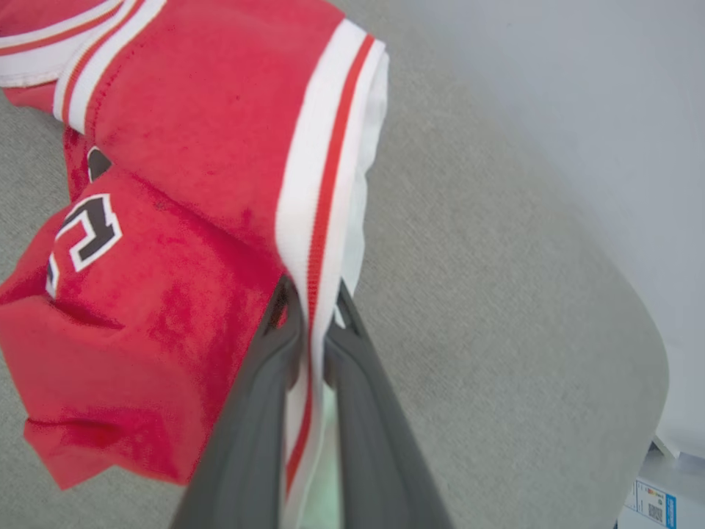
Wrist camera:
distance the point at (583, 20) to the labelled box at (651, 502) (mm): 925
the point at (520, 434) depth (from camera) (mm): 310
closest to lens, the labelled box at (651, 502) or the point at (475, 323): point at (475, 323)
